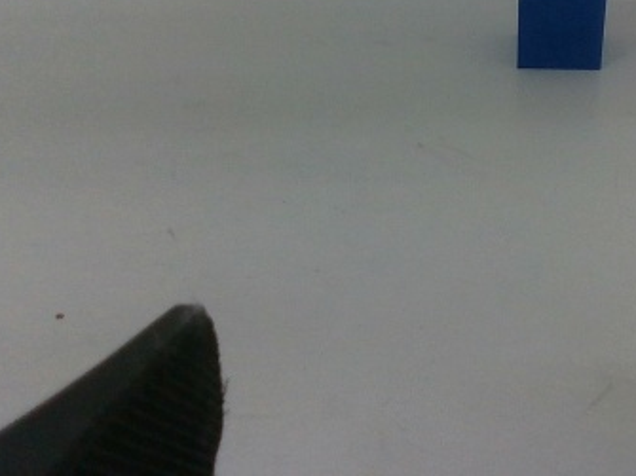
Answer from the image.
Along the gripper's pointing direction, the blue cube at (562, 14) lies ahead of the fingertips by 39 cm.
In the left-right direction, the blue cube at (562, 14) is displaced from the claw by 7 cm right.
